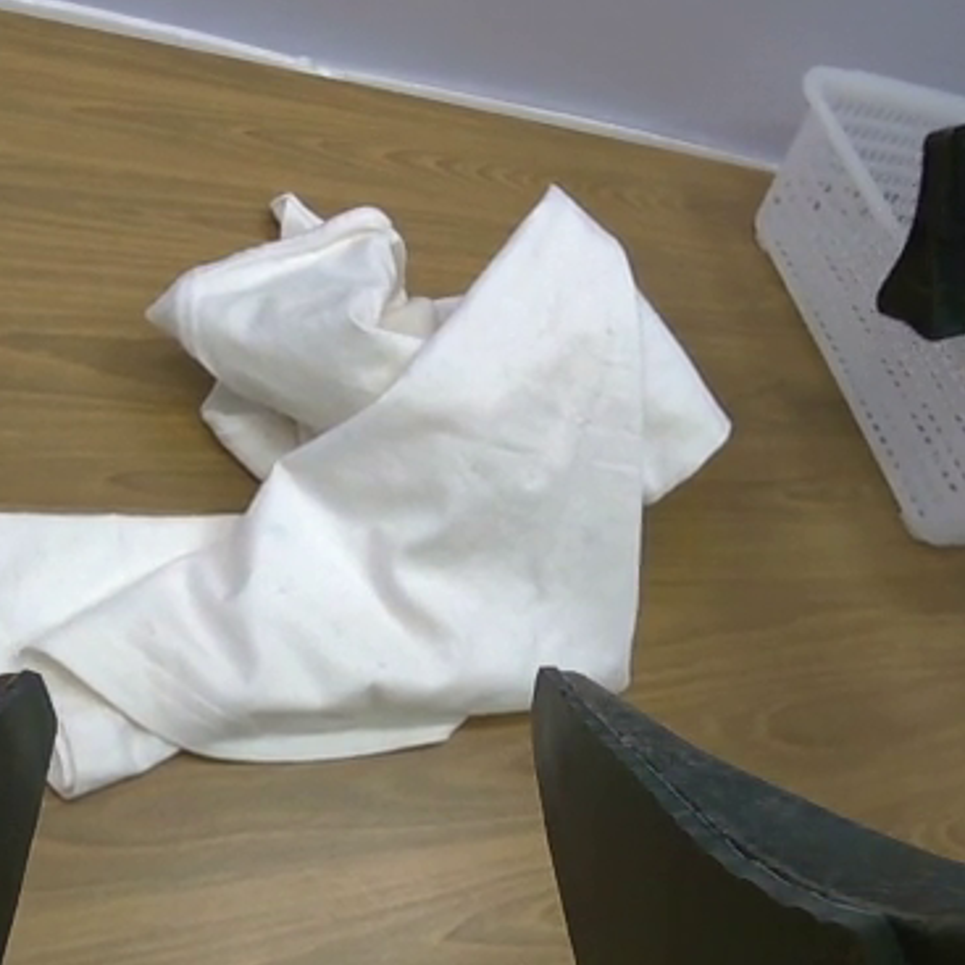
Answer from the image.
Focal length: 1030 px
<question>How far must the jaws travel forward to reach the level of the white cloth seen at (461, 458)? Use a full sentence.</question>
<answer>The along-axis distance from the fingertips to the white cloth works out to 22.0 centimetres.</answer>
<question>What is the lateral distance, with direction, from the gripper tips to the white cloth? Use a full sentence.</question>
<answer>The arm's lateral step to align the jaws with the white cloth is 6.0 centimetres right.</answer>
